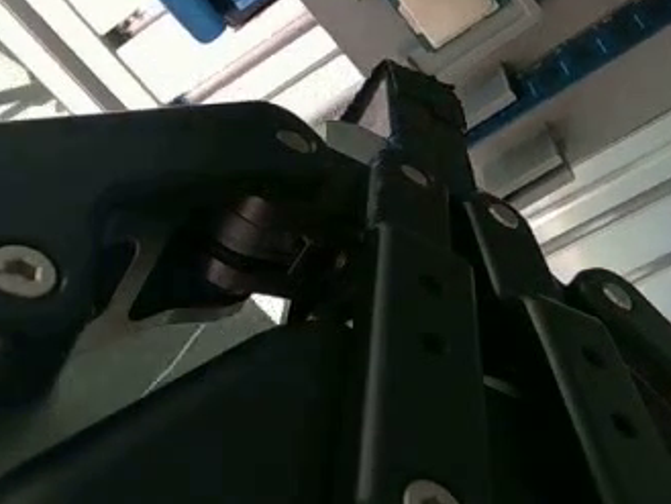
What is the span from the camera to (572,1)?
30.8cm

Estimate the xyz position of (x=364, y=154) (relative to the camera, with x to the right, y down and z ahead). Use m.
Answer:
(0.005, -0.016, 0.129)

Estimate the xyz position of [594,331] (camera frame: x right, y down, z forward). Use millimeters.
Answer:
(31, 10, 99)

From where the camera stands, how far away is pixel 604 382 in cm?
9.1

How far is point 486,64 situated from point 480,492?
276 mm

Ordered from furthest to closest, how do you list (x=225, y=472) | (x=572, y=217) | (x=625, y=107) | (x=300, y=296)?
(x=572, y=217)
(x=625, y=107)
(x=300, y=296)
(x=225, y=472)

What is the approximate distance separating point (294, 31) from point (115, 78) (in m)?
0.08

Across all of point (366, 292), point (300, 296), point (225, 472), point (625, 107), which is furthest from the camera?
point (625, 107)

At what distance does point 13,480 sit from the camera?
0.06 m

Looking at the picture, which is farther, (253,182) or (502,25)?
(502,25)

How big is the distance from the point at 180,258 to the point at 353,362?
3.5 centimetres

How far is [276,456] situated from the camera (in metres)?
0.07

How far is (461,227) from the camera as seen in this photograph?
0.397ft

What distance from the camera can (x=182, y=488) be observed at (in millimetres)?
67

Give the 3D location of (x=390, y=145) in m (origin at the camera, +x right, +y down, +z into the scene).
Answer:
(0.009, -0.017, 0.132)

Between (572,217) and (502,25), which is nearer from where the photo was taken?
(502,25)

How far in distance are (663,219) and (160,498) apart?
35.9cm

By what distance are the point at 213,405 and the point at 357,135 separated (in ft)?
0.23

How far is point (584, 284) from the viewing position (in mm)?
119

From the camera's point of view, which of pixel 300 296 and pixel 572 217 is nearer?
pixel 300 296

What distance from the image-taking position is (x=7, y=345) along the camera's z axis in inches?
2.74

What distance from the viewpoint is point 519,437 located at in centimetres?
8.9

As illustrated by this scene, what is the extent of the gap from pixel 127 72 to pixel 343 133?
23.8 centimetres
